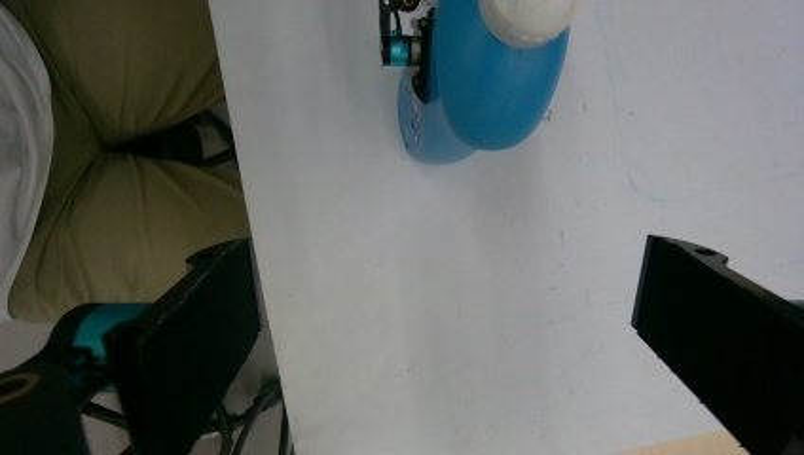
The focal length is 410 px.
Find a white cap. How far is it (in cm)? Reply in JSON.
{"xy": [526, 23], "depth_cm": 13.0}
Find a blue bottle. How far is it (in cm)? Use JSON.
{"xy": [495, 65], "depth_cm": 14.6}
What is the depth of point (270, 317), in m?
0.311
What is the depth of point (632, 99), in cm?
33.1
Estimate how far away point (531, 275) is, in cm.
32.5
